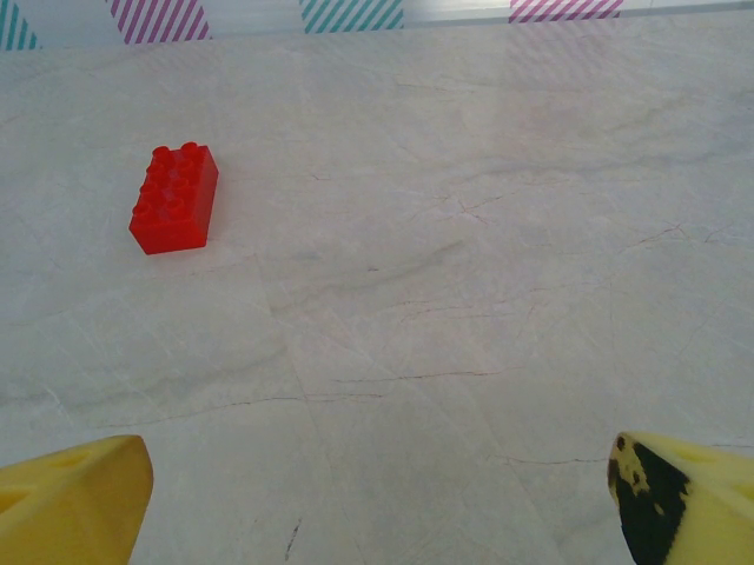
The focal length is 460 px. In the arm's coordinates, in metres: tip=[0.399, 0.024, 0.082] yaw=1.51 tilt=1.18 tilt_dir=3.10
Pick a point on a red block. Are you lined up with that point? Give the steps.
Red block: at (177, 194)
Going straight down, the gripper lands at: (395, 540)
Gap right in the picture: about -0.104 m
Gap up in the picture: about 0.155 m
Picture right, in the arm's axes = (cos(yaw), sin(yaw)) = (cos(1.51), sin(1.51)) = (0.061, 0.998)
Picture up, in the arm's axes = (-sin(yaw), cos(yaw)) = (-0.998, 0.061)
Move = gap right * picture right + gap up * picture up = -0.104 * (0.061, 0.998) + 0.155 * (-0.998, 0.061) = (-0.161, -0.094) m
Goal = tip + move = (0.399, 0.024) + (-0.161, -0.094) = (0.238, -0.070) m
Length of the move = sqrt((-0.161)^2 + (-0.094)^2) = 0.186 m
Lined up (within 0.02 m)? 0.186 >= 0.02, so no
